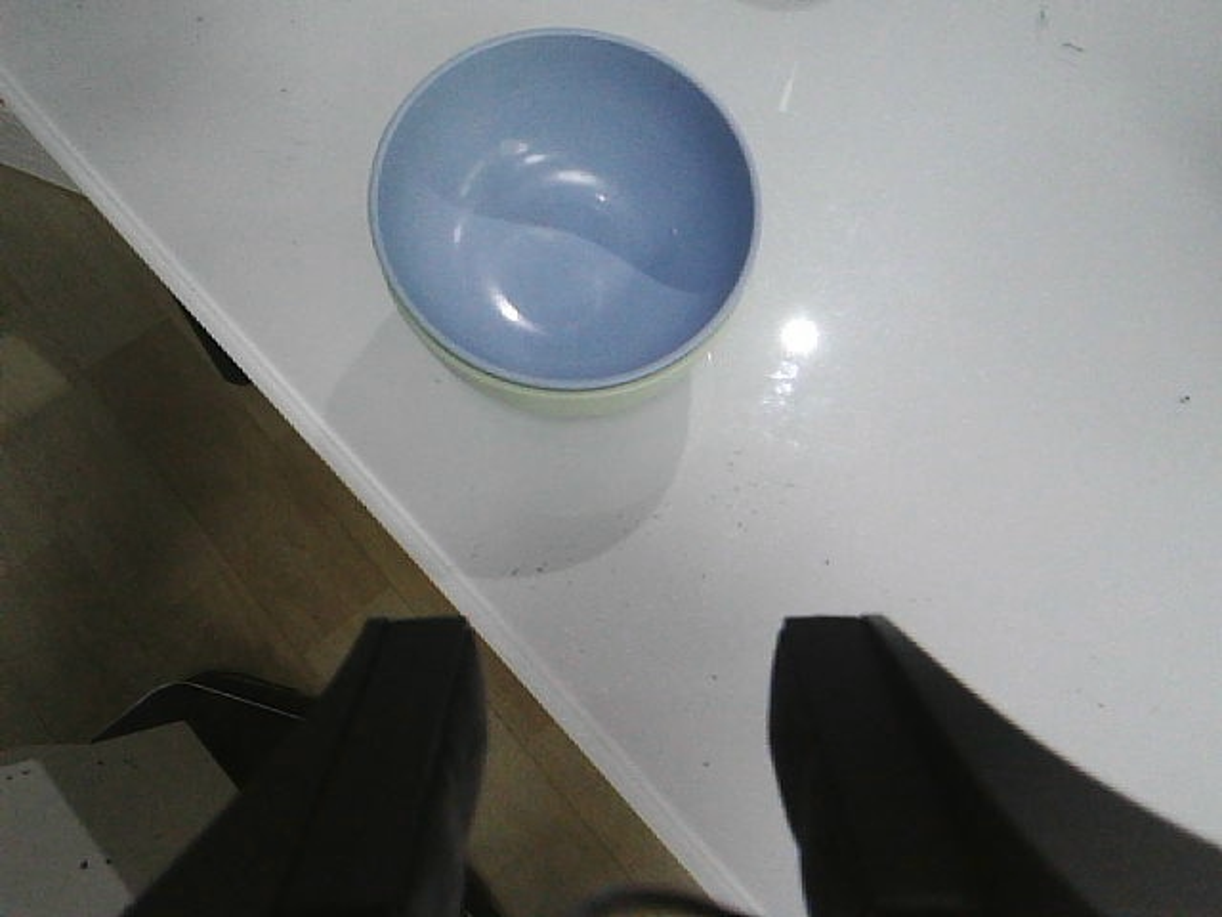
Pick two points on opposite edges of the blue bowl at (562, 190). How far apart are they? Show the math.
True span ~ 13.3 cm
Edge pixels: (371, 211), (755, 211)
Span in pixels = 755 - 371 = 384 px
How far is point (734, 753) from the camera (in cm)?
32.5
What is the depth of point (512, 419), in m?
0.374
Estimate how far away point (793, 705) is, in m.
0.100
